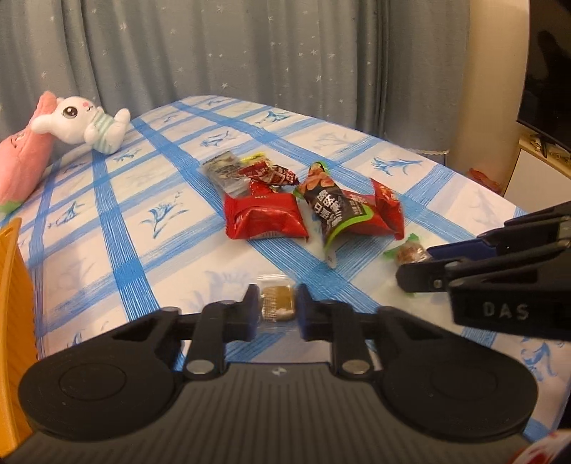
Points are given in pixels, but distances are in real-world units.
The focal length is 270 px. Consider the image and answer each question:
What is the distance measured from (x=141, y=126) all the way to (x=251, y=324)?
587mm

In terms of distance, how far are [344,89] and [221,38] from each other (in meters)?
0.582

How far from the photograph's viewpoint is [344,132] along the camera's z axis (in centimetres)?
36.3

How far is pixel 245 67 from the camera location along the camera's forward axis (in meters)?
0.756

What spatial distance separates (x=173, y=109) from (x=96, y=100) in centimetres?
23.3

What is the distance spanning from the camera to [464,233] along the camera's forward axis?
197 millimetres

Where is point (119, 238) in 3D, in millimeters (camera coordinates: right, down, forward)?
(-163, 13, 237)

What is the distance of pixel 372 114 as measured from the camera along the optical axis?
123.8 cm

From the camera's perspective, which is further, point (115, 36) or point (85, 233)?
point (115, 36)

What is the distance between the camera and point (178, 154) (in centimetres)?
36.1

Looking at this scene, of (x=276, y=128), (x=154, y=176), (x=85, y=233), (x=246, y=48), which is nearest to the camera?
(x=85, y=233)

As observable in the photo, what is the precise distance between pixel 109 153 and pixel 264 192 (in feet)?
1.189

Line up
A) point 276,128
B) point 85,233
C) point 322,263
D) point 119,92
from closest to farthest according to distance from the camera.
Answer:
point 322,263 → point 85,233 → point 276,128 → point 119,92

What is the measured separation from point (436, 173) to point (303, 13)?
0.921 m

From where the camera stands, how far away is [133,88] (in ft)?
1.847

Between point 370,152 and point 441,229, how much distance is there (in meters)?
0.149

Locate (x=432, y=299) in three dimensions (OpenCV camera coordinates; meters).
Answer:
(0.106, 0.051, 0.157)

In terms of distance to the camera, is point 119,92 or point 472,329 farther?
point 119,92

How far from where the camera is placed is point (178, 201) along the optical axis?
27.5 centimetres

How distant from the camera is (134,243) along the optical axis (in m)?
0.231

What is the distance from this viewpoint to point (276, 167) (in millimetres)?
241

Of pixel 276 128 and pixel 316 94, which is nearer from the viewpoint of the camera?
pixel 276 128

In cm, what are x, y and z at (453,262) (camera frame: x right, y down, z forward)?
(9.5, 2.0, 12.0)
